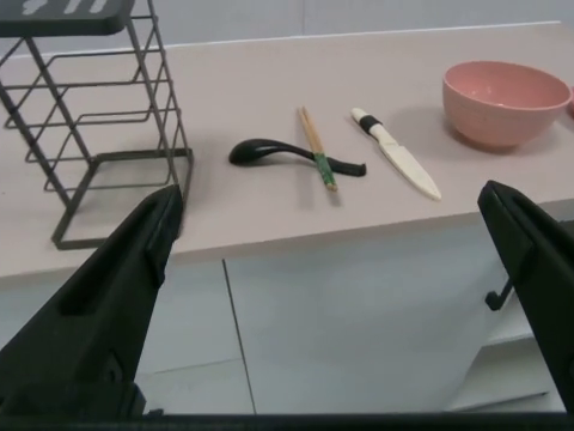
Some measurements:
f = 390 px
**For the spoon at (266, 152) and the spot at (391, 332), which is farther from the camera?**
spot at (391, 332)

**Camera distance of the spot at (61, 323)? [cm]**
7.8

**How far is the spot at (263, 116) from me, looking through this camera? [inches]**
22.6

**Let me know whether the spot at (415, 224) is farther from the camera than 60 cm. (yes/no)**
no

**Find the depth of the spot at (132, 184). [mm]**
442

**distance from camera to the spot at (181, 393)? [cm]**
57.7

